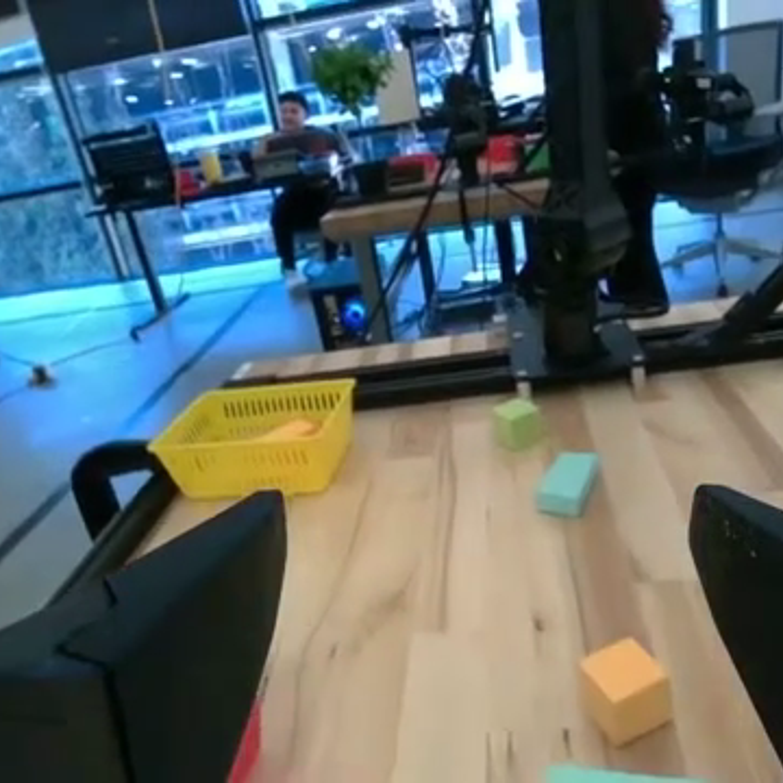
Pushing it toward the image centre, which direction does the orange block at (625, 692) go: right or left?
left
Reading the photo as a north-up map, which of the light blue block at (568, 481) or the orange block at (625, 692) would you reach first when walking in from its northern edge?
the light blue block
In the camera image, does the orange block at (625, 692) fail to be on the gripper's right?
no
